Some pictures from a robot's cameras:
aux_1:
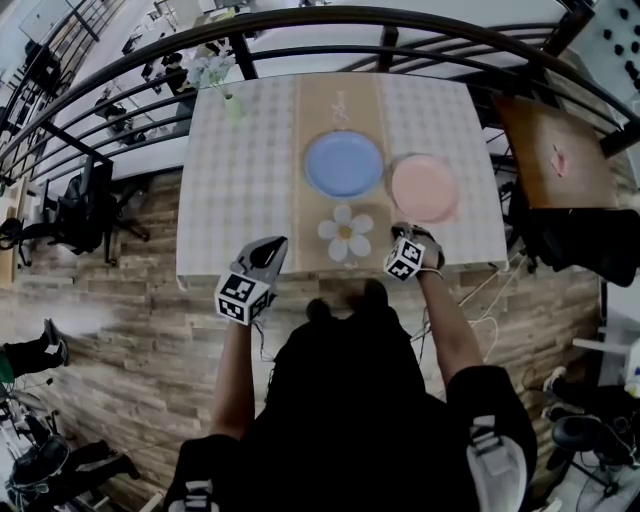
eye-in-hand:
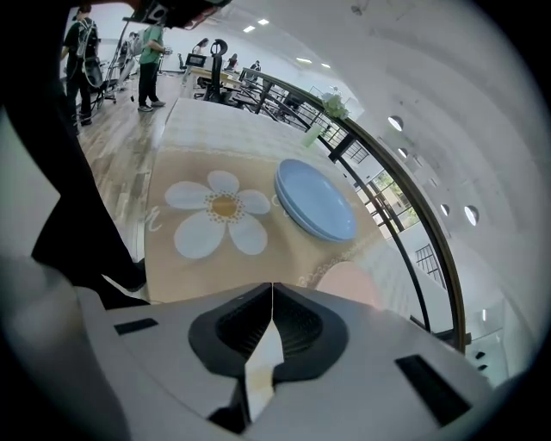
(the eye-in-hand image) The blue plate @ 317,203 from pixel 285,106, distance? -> 1368 mm
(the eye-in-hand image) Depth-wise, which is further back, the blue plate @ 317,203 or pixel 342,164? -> pixel 342,164
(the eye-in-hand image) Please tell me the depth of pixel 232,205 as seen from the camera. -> 212 mm
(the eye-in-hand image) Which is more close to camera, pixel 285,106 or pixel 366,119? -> pixel 285,106
